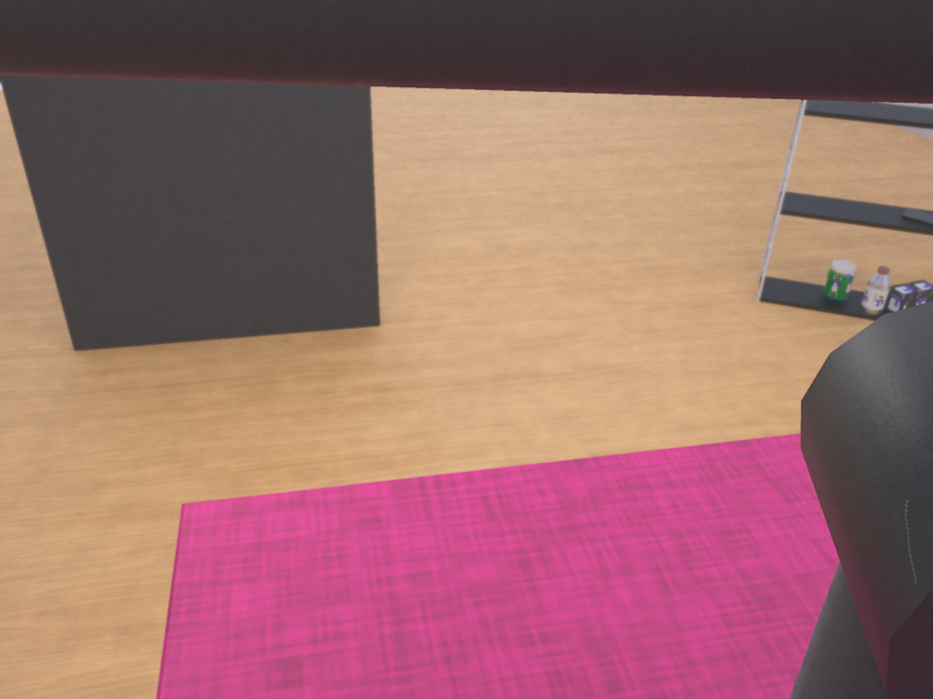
**Question:** how about the spot at column 5, row 327, is it farther than 4 m from the camera
Write 1 for yes and 0 for no.
**Answer:** 0

**Question:** From this vantage point, how far off is the spot at column 4, row 122?
**Answer:** about 3.71 m

**Question:** farther from camera: the spot at column 852, row 628 or the spot at column 21, row 182?
**Answer:** the spot at column 21, row 182

**Question:** What's the z-distance of the spot at column 923, row 345 from the camera?
**Answer:** about 0.14 m

**Question:** What's the distance to the spot at column 301, row 411 from the camera position?
**Answer:** about 1.94 m

**Question:** Tell me the distance from the camera to the spot at column 353, row 347.
**Answer:** about 2.19 m

**Question:** If you stretched a string from the spot at column 852, row 628 straight to the spot at column 301, row 411, how long would it be?
**Answer:** about 1.85 m

**Question:** Based on this photo, what's the distance between the spot at column 923, row 345 and the spot at column 5, row 327?
**Answer:** about 2.47 m

